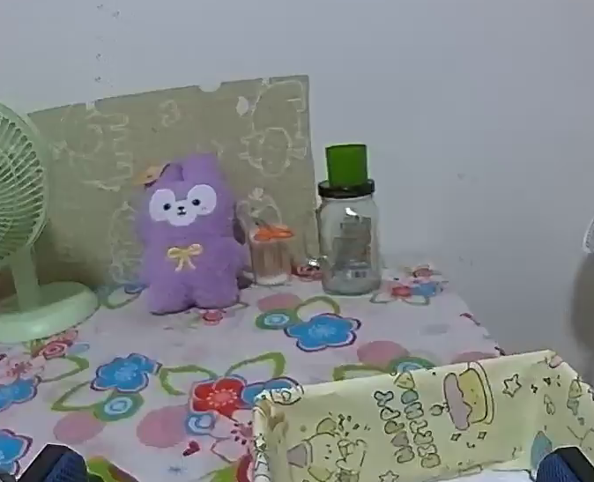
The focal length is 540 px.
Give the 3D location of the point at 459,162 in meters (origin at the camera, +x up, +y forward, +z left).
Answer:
(0.122, 0.796, -0.245)

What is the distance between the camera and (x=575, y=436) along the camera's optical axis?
27.3 cm

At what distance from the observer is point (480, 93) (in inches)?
30.24

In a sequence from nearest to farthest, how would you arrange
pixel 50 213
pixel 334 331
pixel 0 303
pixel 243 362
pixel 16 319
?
pixel 243 362, pixel 334 331, pixel 16 319, pixel 0 303, pixel 50 213

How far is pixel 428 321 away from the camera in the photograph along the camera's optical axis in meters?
0.599

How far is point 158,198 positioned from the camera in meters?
0.714

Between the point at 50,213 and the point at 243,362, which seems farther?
the point at 50,213

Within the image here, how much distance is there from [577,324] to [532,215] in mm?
236

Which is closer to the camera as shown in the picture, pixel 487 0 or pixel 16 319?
pixel 16 319

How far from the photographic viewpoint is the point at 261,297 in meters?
0.707

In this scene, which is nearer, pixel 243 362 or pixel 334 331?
pixel 243 362

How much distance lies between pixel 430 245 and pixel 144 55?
515 mm

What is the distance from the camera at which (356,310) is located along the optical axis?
0.646m

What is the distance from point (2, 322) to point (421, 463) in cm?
59.0

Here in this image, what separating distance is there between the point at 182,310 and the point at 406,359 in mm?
307

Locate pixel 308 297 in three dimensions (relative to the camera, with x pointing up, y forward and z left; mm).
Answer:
(-72, 693, -14)

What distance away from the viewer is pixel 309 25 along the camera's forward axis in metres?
0.732

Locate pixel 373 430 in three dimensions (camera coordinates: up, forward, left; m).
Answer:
(-0.114, 0.311, -0.046)

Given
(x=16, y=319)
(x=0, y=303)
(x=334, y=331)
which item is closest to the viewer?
(x=334, y=331)

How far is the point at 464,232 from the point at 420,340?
325mm

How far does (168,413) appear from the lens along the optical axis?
0.462m

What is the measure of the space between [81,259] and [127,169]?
16.1cm

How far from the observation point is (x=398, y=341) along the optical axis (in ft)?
1.830
